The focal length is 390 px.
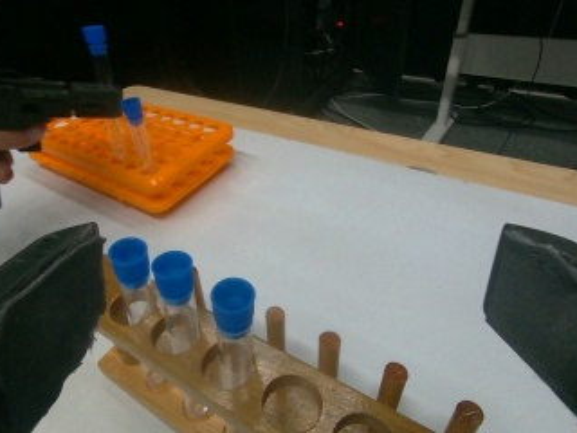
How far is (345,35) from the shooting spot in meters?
2.054

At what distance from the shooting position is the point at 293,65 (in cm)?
162.3

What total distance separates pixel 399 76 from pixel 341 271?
1.513 meters

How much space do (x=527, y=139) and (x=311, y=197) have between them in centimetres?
160.1

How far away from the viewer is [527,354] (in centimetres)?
8.1

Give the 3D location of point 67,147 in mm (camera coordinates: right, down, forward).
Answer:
(-237, -75, 400)

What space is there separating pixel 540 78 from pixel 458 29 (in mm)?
341

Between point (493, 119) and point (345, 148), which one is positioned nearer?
point (345, 148)

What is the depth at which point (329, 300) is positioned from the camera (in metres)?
0.293

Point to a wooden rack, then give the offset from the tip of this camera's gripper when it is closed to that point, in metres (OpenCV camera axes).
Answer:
[269, 386], offset (-0.006, 0.062, 0.043)

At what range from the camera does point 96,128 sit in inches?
16.87

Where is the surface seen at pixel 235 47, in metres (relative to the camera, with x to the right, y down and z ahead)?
(-0.222, -0.698, 1.603)

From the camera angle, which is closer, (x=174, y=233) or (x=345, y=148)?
(x=174, y=233)

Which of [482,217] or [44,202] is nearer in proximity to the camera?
[482,217]

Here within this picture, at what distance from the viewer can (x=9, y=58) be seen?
106.5cm

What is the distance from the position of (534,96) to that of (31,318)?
229.8cm

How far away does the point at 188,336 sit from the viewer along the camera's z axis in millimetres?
168

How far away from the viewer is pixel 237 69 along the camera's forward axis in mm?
1660
